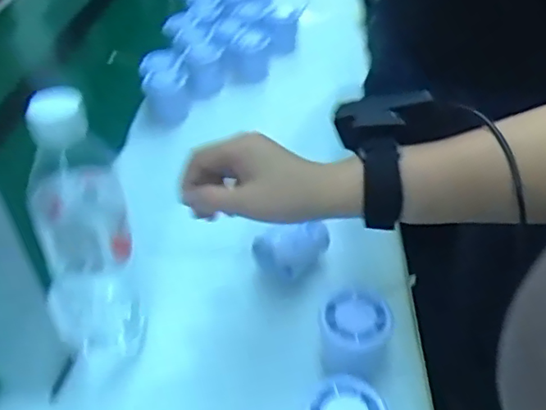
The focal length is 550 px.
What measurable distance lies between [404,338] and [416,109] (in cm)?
19.6

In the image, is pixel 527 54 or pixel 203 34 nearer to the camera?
pixel 527 54

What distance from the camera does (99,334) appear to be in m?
0.462

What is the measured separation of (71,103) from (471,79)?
0.425 metres

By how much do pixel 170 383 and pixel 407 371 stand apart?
0.650 feet

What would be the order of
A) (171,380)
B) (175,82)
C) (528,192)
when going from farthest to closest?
1. (175,82)
2. (171,380)
3. (528,192)

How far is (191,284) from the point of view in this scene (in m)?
0.532

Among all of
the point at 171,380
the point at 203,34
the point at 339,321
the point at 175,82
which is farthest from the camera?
the point at 203,34

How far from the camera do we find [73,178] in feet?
1.339

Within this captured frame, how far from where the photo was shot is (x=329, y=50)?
98.7 cm

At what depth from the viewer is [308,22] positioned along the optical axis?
38.56 inches

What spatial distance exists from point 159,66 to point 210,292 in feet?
1.224

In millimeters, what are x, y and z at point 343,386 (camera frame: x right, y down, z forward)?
(49, 126, 380)

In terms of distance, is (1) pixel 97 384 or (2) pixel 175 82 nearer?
(1) pixel 97 384

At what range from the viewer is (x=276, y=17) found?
888 mm

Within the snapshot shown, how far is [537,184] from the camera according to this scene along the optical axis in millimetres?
332

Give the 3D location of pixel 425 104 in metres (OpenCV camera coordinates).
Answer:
(0.102, -0.067, 0.365)

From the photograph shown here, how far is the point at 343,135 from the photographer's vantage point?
0.394 m

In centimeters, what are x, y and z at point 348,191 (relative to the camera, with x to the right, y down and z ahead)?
(5.1, -0.9, 36.7)

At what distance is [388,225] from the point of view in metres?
0.366

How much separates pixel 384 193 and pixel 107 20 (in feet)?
3.622

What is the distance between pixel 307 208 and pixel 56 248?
183mm

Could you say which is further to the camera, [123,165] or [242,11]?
[242,11]
